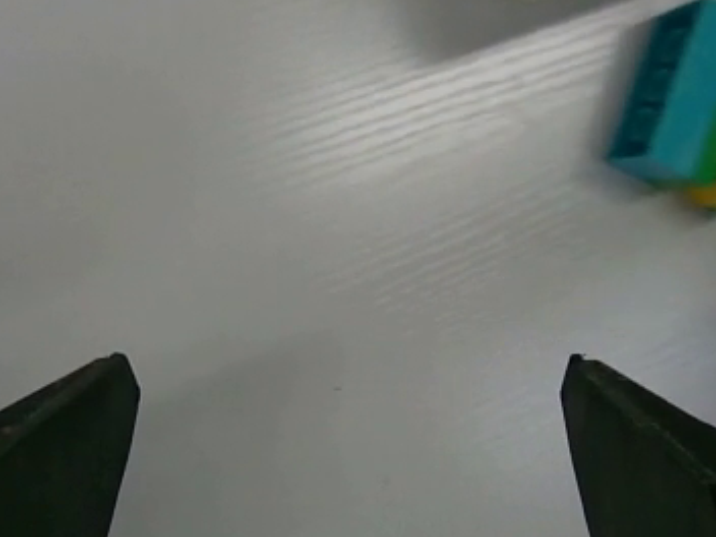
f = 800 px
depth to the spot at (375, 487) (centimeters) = 30.2
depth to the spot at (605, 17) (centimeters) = 30.5
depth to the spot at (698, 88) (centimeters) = 28.2
